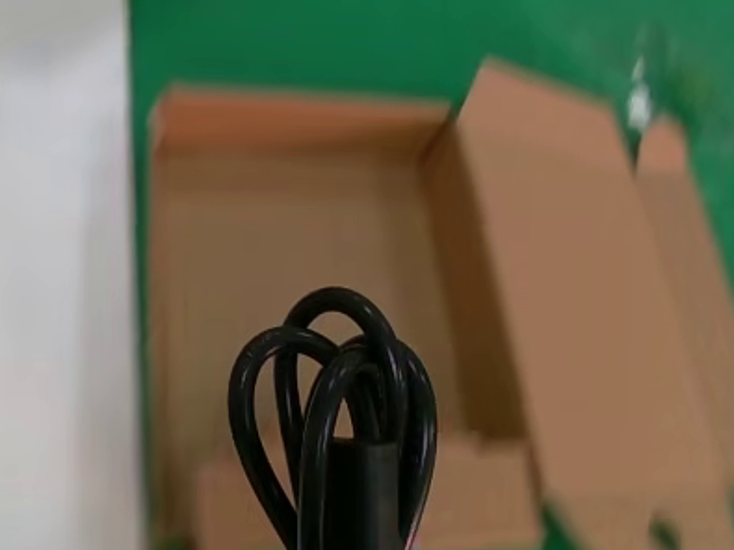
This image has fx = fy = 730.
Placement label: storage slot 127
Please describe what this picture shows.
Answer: A looped black cable is seen close to the camera, above an open, empty brown cardboard box on a green surface, with a white area on the left.
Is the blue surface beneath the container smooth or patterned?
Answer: The surface is green, not blue.
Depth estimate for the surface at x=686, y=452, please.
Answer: Roughly 462 millimeters.
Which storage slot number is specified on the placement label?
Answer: The placement label specifies storage slot 127.
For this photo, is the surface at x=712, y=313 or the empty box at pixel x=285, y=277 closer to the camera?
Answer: The empty box at pixel x=285, y=277.
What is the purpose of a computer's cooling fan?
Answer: A cooling fan moves air to carry heat away from the computer's components.
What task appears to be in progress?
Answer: Apparently packing a cable into a box.
